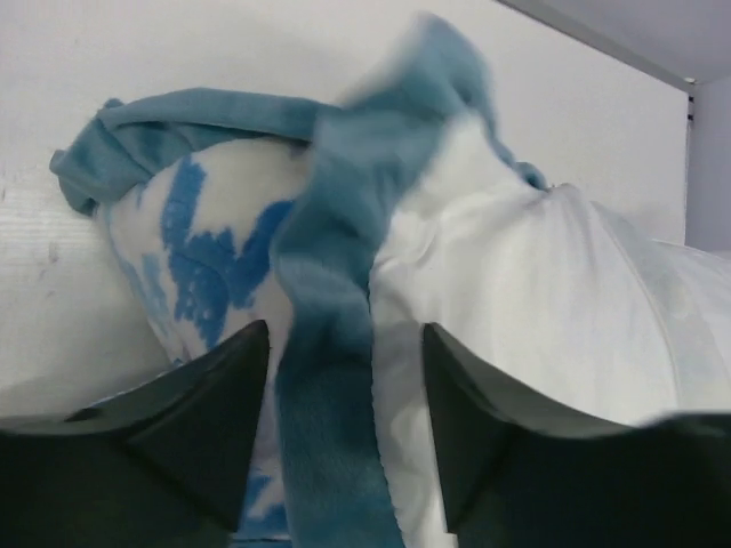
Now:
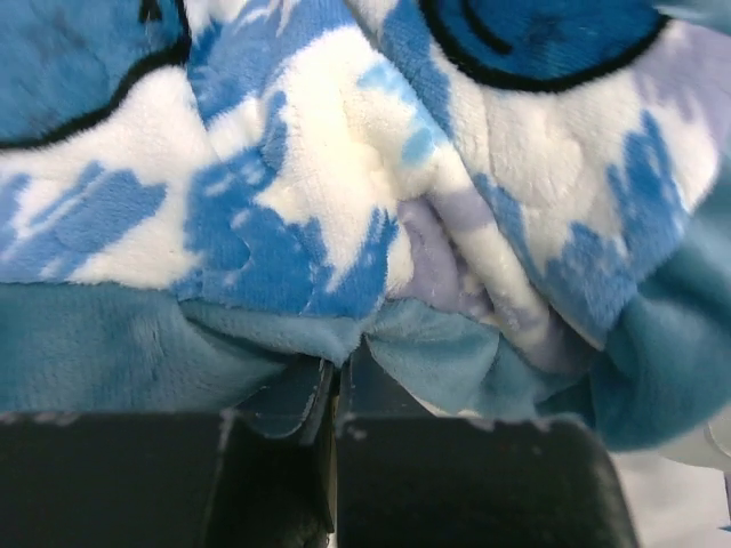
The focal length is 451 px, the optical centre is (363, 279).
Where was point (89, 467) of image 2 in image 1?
on the gripper
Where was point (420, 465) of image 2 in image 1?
on the gripper
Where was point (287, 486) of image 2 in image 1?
on the gripper
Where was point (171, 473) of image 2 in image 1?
on the gripper
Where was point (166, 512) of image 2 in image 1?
on the gripper
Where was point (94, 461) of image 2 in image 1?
on the gripper
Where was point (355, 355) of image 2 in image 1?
on the gripper
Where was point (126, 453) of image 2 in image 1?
on the gripper
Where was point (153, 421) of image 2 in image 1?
on the gripper
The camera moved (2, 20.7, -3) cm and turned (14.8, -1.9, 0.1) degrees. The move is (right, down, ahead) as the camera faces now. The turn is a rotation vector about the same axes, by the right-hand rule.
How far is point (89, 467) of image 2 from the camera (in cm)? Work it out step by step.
In image 1: it moves with the camera, so can't triangulate
Depth ≈ 3.1 cm
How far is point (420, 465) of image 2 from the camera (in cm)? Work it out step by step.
In image 1: it moves with the camera, so can't triangulate
Depth ≈ 3.1 cm
